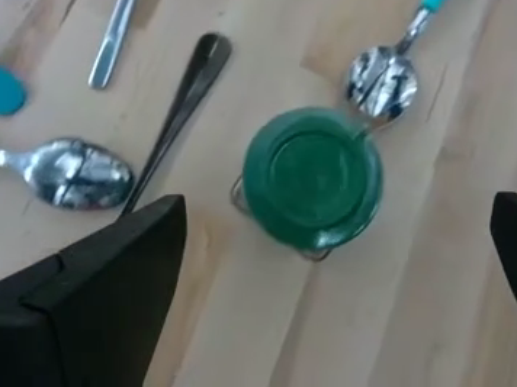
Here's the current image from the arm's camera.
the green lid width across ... 1.7 inches.
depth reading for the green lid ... 5.6 inches.
